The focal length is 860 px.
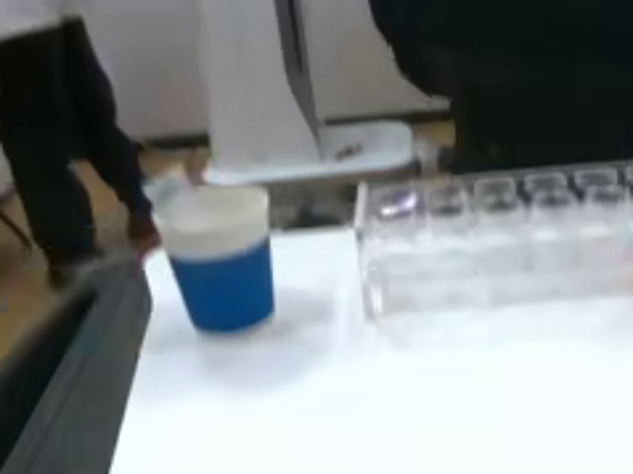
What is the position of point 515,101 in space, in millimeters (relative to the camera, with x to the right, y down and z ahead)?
(274, -184, 1170)

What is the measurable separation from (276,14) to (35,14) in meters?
0.565

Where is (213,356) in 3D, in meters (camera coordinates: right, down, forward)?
(-0.068, 0.081, 0.584)

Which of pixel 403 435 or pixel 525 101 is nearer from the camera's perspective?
pixel 403 435

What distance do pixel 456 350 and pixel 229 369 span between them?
0.488ft

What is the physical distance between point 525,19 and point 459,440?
75.4 cm

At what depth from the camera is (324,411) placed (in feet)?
1.658

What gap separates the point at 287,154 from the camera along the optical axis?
2304mm

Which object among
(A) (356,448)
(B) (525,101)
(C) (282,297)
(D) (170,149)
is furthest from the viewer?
(D) (170,149)

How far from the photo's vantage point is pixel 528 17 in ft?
3.532

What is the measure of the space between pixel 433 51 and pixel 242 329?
0.707 m

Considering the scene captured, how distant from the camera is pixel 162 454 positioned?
0.490 metres

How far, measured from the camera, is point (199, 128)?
3728 mm

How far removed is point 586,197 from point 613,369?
0.174 m

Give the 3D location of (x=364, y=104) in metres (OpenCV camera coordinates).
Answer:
(0.212, -0.553, 3.685)

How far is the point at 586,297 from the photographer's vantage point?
583 millimetres

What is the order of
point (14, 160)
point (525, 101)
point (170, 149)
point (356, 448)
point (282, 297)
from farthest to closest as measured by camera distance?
1. point (170, 149)
2. point (14, 160)
3. point (525, 101)
4. point (282, 297)
5. point (356, 448)

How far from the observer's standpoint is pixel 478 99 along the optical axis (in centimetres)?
120.4

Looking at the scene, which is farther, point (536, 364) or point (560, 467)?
point (536, 364)

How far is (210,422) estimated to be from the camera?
20.12 inches

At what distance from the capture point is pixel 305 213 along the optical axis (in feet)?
7.518

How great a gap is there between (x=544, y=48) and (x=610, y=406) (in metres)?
0.717

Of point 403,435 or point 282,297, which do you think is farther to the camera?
point 282,297
